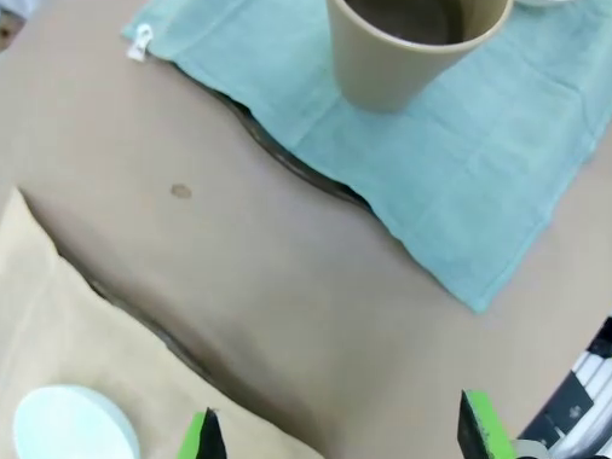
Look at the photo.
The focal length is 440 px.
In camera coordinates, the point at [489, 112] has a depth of 33cm.
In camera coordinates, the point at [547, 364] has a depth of 33cm.
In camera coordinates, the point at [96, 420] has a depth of 28cm.
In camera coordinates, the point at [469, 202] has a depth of 32cm.
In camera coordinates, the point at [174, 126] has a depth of 33cm.
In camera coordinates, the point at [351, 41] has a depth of 20cm.
